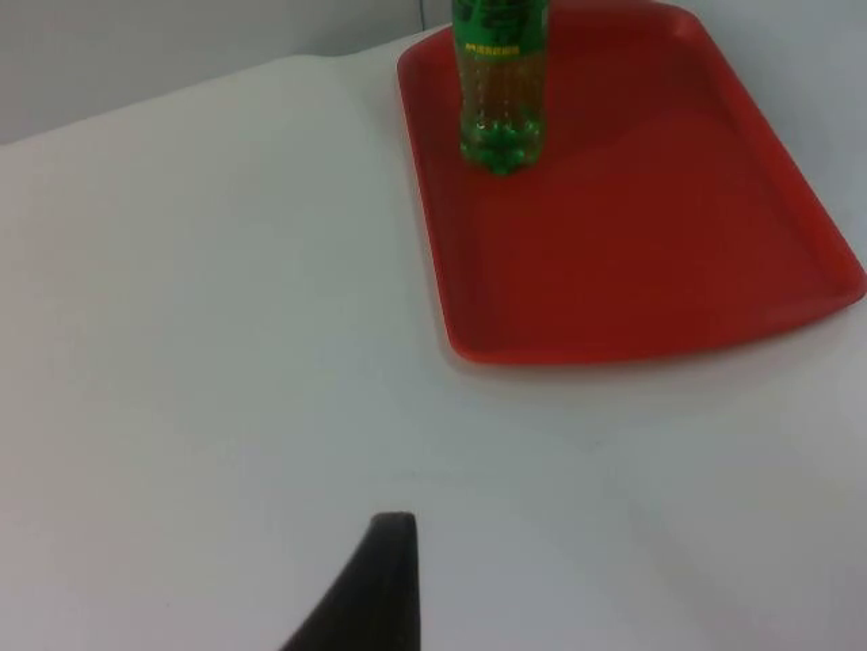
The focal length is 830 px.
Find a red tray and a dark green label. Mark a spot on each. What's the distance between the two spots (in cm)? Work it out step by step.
Red tray: pixel (667, 231), depth ≈ 56.1 cm
Dark green label: pixel (497, 30), depth ≈ 52.0 cm
Difference in the image plane ≈ 16.7 cm
Depth difference = 56.1 - 52.0 = 4.1 cm
Straight-line distance = √(difference in the image plane² + depth difference²) = √(16.7² + 4.1²) = 17.2 cm
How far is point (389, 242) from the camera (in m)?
0.58
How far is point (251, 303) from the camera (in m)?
0.55
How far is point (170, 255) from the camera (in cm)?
58.6
